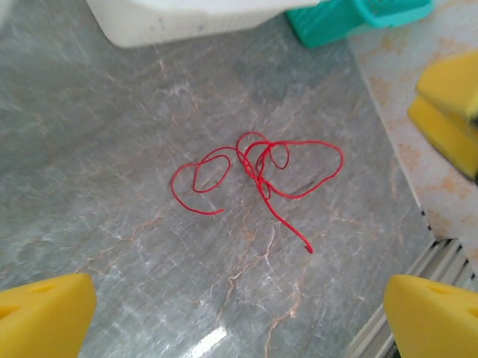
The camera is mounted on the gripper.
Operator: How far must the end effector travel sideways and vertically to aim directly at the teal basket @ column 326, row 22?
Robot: right: 10.8 cm, up: 9.0 cm
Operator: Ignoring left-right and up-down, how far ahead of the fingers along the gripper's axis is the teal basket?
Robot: 35.3 cm
